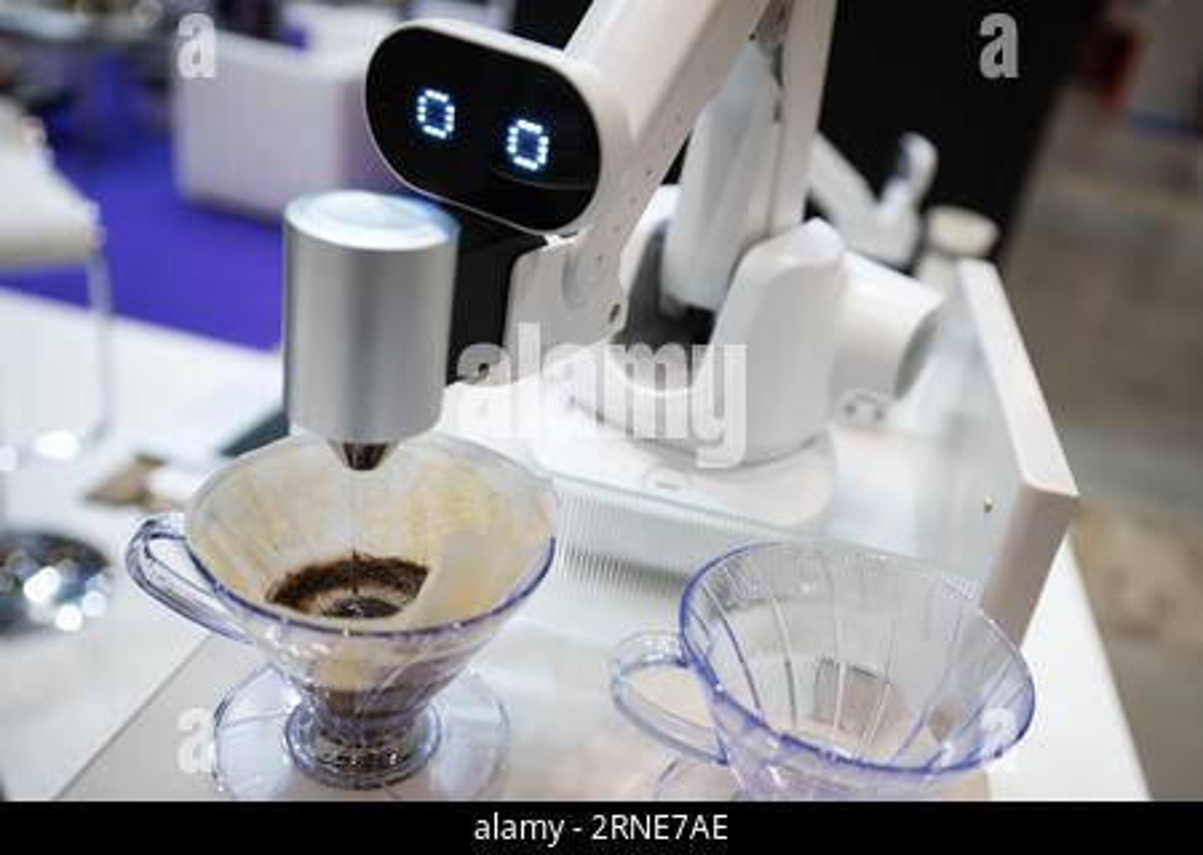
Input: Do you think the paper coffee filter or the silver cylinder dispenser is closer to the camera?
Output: silver cylinder dispenser
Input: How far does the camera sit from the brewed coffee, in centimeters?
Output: 57.6
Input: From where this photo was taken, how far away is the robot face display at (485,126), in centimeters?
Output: 52.3
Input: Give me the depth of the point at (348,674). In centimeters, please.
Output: 53.2
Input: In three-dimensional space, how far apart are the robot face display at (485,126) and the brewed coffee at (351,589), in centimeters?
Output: 16.0
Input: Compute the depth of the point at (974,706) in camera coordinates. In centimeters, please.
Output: 57.4
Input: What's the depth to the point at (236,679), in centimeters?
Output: 61.1
